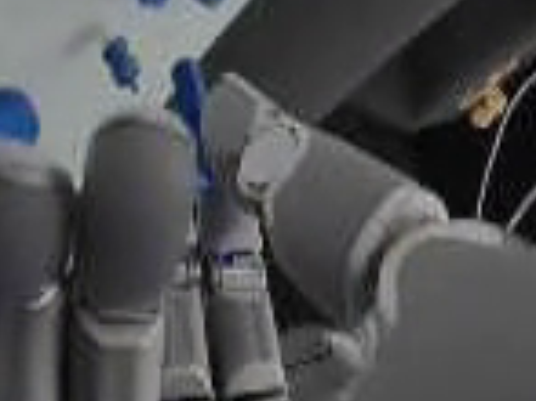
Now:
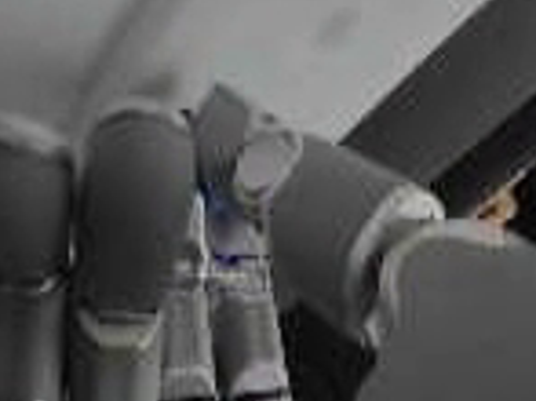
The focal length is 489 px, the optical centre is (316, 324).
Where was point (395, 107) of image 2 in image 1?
out of view
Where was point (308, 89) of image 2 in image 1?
out of view
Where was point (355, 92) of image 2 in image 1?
out of view
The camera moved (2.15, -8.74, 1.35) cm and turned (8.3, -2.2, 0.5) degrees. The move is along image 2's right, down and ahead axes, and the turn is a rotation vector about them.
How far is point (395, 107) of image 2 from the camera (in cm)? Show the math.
Same point in image 1: out of view, so can't triangulate
Depth by eye ≈ 26.3 cm
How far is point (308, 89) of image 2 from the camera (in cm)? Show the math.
Same point in image 1: out of view, so can't triangulate
Depth by eye ≈ 16.5 cm
